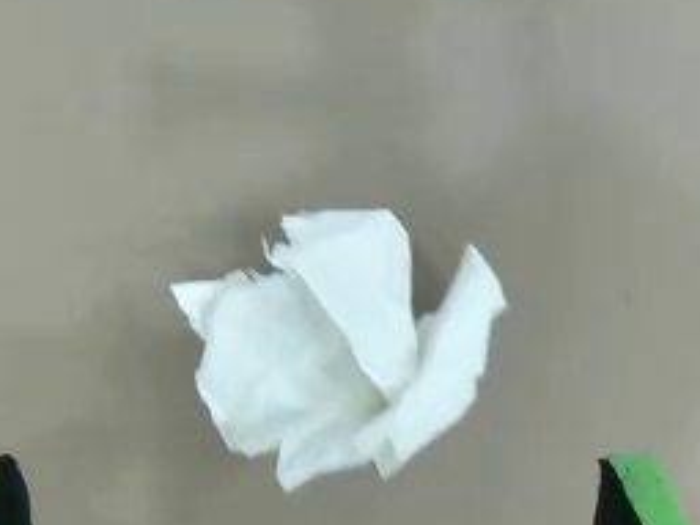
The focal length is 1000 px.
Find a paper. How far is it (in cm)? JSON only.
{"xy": [322, 377], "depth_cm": 18.5}
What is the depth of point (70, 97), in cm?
20.4
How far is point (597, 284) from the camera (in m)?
0.207
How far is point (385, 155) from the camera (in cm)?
20.4
